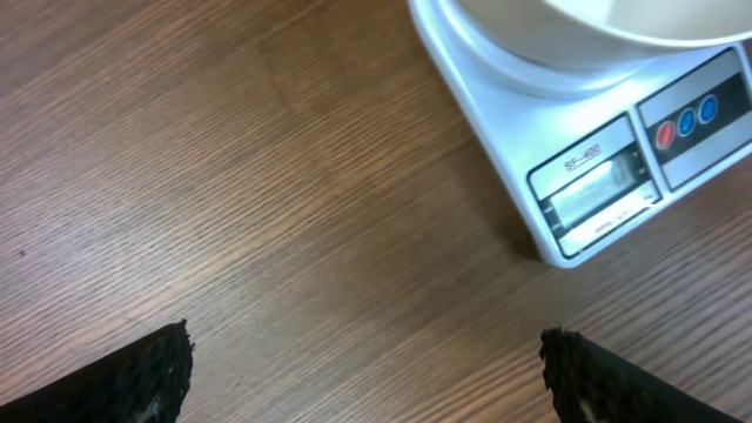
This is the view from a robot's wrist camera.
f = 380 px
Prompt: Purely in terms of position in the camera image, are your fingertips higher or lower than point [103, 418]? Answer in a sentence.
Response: In the camera image, the fingertips appear higher than point [103, 418].

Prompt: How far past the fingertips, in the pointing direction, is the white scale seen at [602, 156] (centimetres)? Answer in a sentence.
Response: Measured along the approach axis, the fingertips are short of the white scale seen at [602, 156] by 13 cm.

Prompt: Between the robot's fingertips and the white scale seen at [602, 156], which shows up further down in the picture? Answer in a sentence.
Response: The robot's fingertips are further down in the picture.

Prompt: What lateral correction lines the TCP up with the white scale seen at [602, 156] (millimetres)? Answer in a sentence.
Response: The lateral move that lines the hand up with the white scale seen at [602, 156] is 121 mm to the right.

